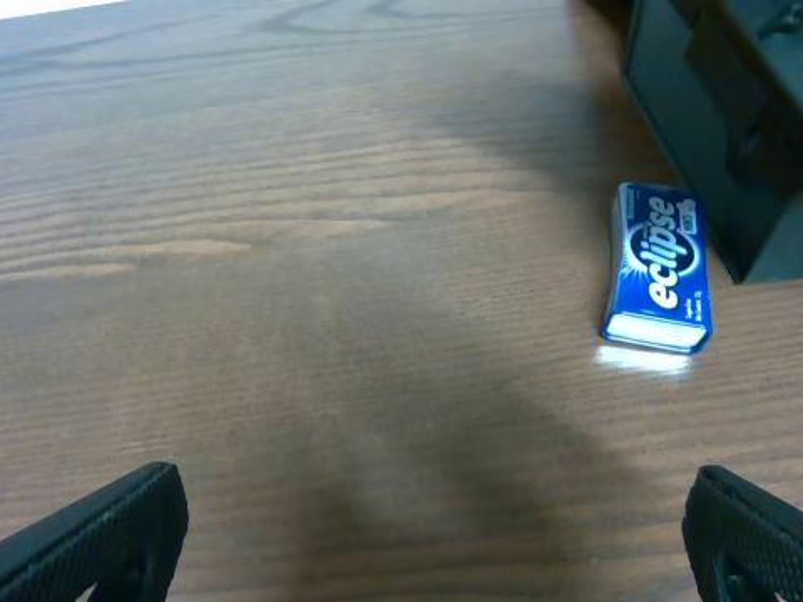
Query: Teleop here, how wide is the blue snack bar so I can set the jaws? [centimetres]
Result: 3.7
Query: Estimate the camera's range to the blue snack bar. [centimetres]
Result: 21.2
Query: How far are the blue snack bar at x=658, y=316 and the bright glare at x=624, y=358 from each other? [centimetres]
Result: 2.6
